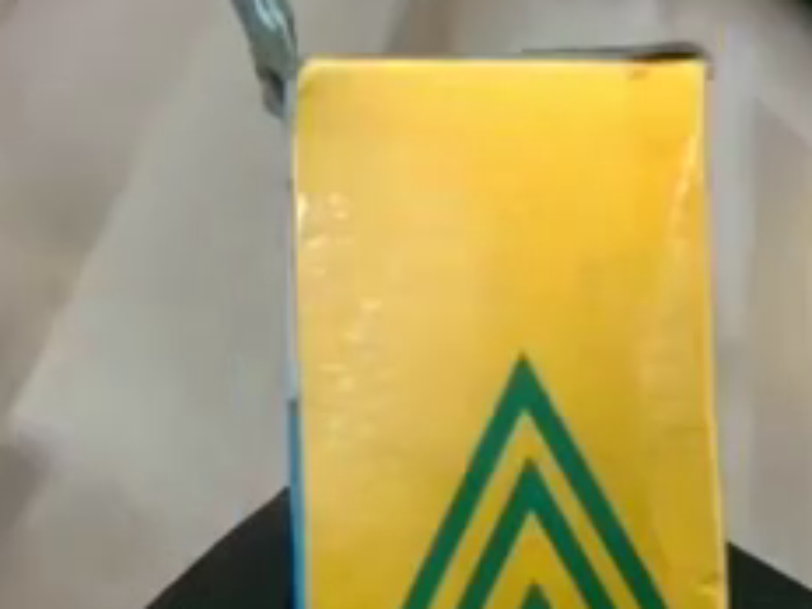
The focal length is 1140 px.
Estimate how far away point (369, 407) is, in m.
0.068
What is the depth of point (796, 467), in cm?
31.0
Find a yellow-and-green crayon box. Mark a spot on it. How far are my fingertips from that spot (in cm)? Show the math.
Where the fingertips would meet: pixel (469, 527), depth ≈ 11.0 cm
Yellow-and-green crayon box: pixel (505, 428), depth ≈ 6.7 cm
Forward = object depth - fingertip depth = 6.7 - 11.0 = -4.3 cm
Right of the fingertips ≈ -0.2 cm
Down from the fingertips ≈ -1.3 cm
Straight-line distance = √(forward² + right² + down²) = √((-4.3)² + (-0.2)² + (-1.3)²) = 4.5 cm
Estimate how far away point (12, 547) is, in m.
0.182
